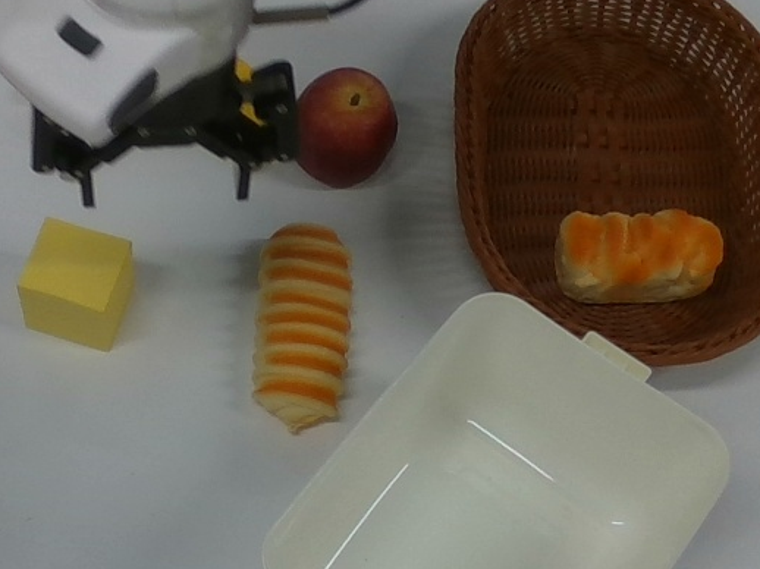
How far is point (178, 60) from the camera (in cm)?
59.7
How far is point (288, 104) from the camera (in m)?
0.70
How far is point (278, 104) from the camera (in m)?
0.70
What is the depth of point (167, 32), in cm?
57.9
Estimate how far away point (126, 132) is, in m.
0.70
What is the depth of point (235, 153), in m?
0.73
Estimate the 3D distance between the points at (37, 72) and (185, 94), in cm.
8.8
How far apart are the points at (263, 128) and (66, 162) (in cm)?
11.4
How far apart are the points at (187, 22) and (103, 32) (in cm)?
3.7
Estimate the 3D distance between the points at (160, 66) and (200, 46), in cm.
2.3
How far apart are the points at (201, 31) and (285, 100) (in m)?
0.11
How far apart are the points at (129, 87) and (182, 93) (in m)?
0.06
